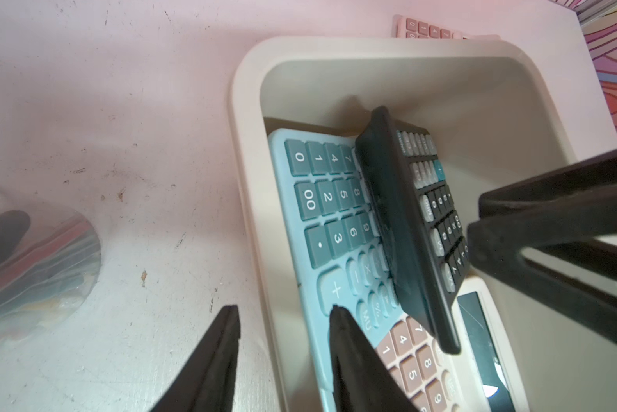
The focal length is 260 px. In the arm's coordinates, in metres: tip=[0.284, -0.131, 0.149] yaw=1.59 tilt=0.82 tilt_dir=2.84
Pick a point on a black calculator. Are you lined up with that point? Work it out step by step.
Black calculator: pixel (409, 228)
Spot straight below the gripper: (281, 321)
Offset right in the image ≈ 0.077 m
Offset up in the image ≈ 0.035 m
Image right, in the arm's axes = (cos(yaw), sin(yaw)) = (cos(1.59), sin(1.59)) = (-0.019, 1.000)
Image up, in the arm's axes = (-sin(yaw), cos(yaw)) = (-1.000, -0.019)
Move = offset right × image right + offset up × image up = 0.077 × (-0.019, 1.000) + 0.035 × (-1.000, -0.019) = (-0.036, 0.076) m
New position = tip + move = (0.284, -0.131) + (-0.036, 0.076) = (0.248, -0.055) m
Distance to move = √((-0.036)² + 0.076²) = 0.084 m
Lined up (within 0.02 m)? 0.084 ≥ 0.02, so no
